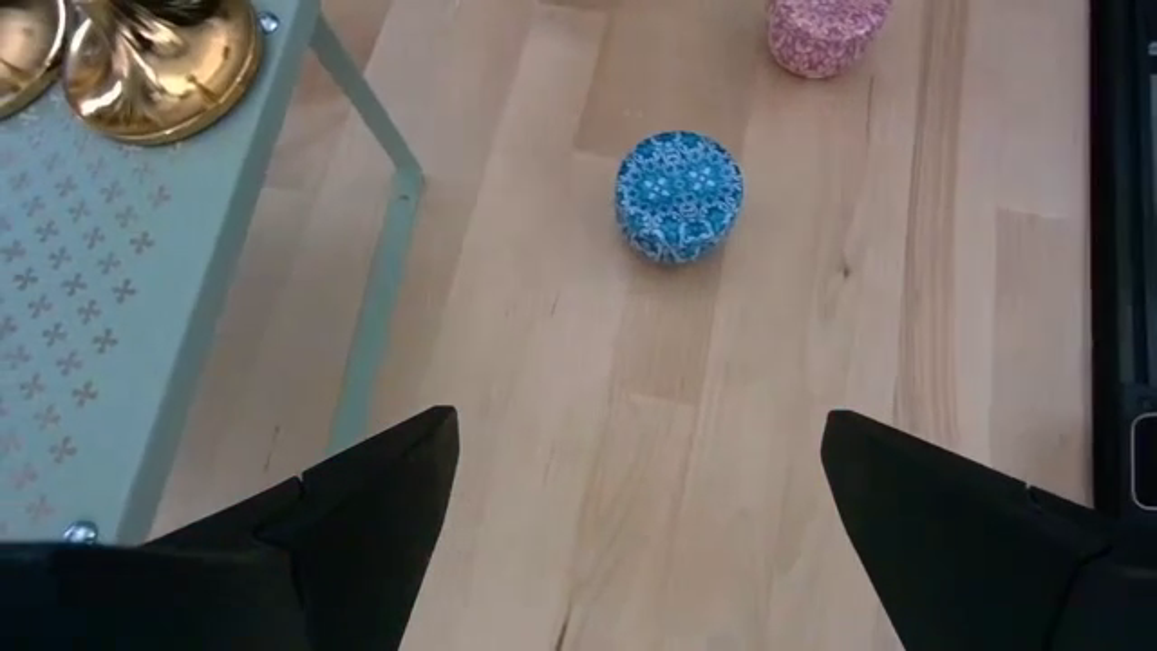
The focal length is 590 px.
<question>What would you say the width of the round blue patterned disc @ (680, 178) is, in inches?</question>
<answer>2.4 in</answer>
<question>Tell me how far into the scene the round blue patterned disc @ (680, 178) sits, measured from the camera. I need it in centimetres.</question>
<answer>28.9 cm</answer>
